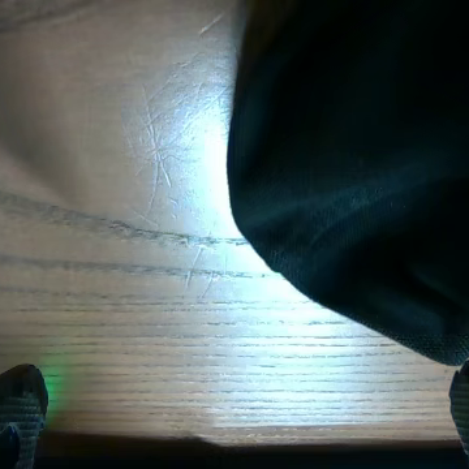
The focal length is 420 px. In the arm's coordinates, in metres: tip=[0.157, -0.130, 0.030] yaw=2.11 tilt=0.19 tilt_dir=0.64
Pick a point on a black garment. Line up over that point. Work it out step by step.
Black garment: at (447, 137)
Where the gripper would land: (244, 259)
Gap right in the image ~ 0.047 m
Gap up in the image ~ 0.044 m
Image right, in the arm's axes = (cos(yaw), sin(yaw)) = (cos(2.11), sin(2.11)) = (-0.513, 0.858)
Image up, in the arm's axes = (-sin(yaw), cos(yaw)) = (-0.858, -0.513)
Move = gap right * image right + gap up * image up = 0.047 * (-0.513, 0.858) + 0.044 * (-0.858, -0.513) = (-0.062, 0.018) m
Target = tip + move = (0.157, -0.130) + (-0.062, 0.018) = (0.095, -0.112) m
Length of the move = sqrt((-0.062)**2 + 0.018**2) = 0.065 m
Lined up before the move (within 0.02 m)? 0.065 >= 0.02, so no
